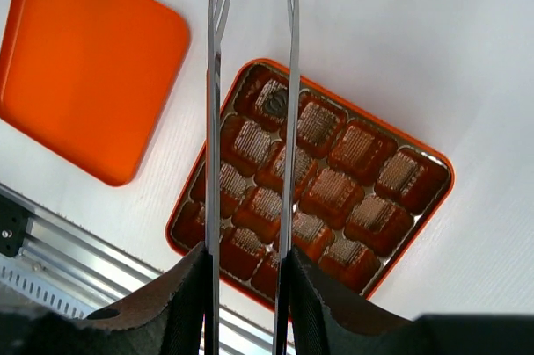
1. Which direction, right or left, do you sweep the orange lid to get it farther from the gripper, as the camera sees it?
Left
2. If the photo were mistakenly rotated 180 degrees and then flipped left-to-right, which side of centre would the orange lid be on, left or right?
Left
